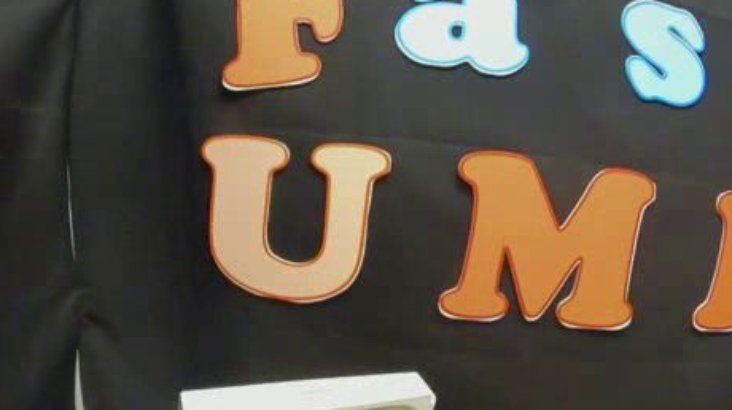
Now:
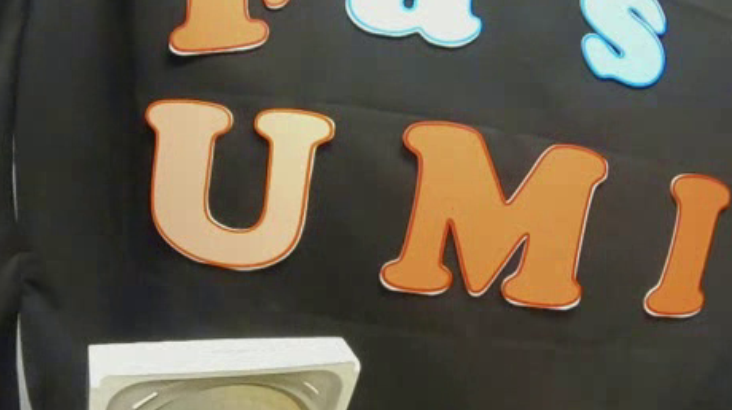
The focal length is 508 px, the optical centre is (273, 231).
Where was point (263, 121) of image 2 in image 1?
[320, 156]
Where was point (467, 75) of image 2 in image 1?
[516, 103]
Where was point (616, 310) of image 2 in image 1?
[666, 328]
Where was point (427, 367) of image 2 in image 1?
[485, 391]
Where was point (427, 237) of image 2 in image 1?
[484, 265]
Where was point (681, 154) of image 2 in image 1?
[725, 171]
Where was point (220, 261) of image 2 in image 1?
[281, 294]
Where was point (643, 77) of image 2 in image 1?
[686, 96]
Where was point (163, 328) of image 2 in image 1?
[225, 359]
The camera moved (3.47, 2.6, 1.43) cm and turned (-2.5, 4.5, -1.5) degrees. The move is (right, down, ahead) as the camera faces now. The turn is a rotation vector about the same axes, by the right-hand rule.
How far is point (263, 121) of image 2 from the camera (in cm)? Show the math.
In image 1: (320, 156)
Lens distortion: too large to triangulate
Estimated depth ≈ 82.8 cm
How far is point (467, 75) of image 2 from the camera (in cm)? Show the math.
In image 1: (516, 103)
Lens distortion: too large to triangulate
Estimated depth ≈ 78.2 cm
